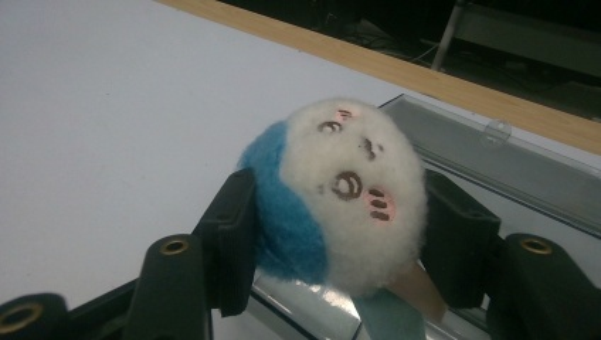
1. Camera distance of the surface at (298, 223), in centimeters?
7 cm
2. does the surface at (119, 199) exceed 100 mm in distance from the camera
yes
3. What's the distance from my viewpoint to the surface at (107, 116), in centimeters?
26 cm
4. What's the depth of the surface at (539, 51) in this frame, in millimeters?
1285 mm
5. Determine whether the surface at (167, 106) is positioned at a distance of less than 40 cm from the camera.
yes
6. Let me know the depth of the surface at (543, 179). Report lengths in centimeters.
23 cm
